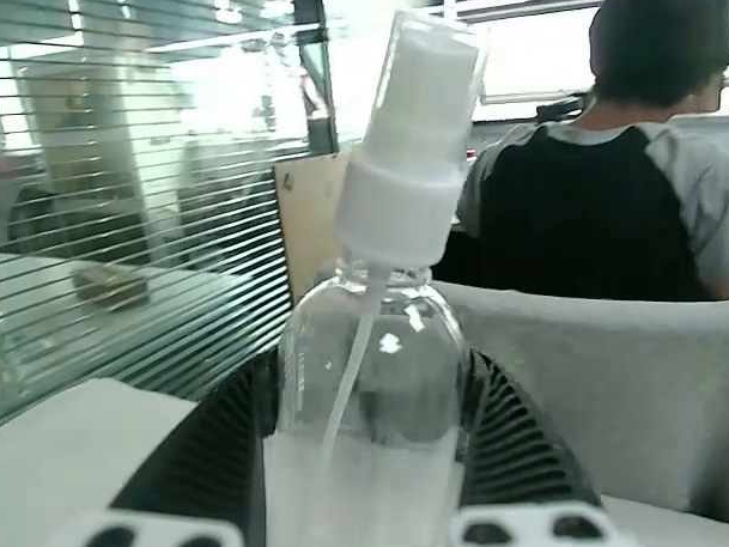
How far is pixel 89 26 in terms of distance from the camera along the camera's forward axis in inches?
32.06

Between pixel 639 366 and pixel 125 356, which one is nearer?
pixel 639 366

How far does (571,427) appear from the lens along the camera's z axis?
47.0cm

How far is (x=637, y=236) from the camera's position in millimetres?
719

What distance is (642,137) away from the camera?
72.3 centimetres

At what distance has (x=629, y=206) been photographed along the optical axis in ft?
2.357

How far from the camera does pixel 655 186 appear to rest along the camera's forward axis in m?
0.706

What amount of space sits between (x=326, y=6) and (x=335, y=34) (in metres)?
0.064

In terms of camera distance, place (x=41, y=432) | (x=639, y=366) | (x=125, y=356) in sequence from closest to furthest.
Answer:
(x=639, y=366) < (x=41, y=432) < (x=125, y=356)

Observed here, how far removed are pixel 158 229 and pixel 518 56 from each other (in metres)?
1.403

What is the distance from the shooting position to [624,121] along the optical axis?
78.1 centimetres

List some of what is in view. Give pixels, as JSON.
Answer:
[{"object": "bottle", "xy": [371, 444]}]

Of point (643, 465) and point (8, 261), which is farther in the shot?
point (8, 261)

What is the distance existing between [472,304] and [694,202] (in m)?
0.404

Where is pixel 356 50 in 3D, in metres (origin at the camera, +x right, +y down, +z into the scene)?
(-0.021, -0.559, 1.365)

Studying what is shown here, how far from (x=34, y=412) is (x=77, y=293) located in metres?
0.196

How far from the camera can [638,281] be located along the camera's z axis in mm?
735

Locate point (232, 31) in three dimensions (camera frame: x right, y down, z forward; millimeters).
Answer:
(-248, -457, 1038)
